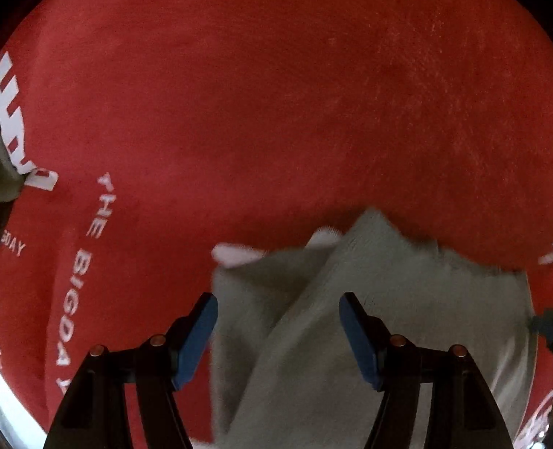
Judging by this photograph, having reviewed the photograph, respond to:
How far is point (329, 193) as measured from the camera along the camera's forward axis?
0.588ft

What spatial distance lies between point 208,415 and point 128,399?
0.082 metres

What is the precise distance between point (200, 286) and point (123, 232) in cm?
10.9

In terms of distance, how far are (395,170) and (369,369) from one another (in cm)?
17.6

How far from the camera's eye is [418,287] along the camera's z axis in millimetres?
153

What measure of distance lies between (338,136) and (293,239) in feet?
0.337

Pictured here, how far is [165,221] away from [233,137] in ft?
0.333

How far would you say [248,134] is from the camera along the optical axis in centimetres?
18.3

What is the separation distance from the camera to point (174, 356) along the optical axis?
0.213ft

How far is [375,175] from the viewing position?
7.18 inches

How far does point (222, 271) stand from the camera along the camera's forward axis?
158 mm

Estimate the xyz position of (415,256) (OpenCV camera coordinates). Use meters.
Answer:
(0.117, 0.025, 0.161)

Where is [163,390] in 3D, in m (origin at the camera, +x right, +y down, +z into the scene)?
(-0.035, 0.049, 0.047)

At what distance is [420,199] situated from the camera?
180mm

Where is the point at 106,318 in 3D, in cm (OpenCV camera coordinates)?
(-16.8, 9.0, 15.8)

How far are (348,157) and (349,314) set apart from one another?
13.8cm

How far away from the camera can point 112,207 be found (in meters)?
0.204

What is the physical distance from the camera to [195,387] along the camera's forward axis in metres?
0.136
